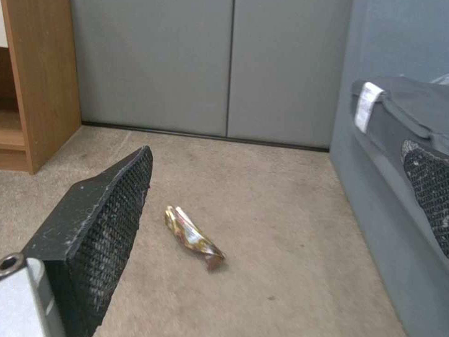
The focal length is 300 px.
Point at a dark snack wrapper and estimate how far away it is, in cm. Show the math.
Pixel: (192, 236)
Endpoints: (166, 209), (218, 266)
Size in the image = sqrt((218 - 166)^2 + (266 - 209)^2) = 77 px
Real size: about 17.4 cm
Depth = focal length * real size / size in the image = 300 * 17.4 / 77 = 67.8 cm
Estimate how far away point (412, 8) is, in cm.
74.8
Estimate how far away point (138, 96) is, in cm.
108.2
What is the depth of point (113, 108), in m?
1.107
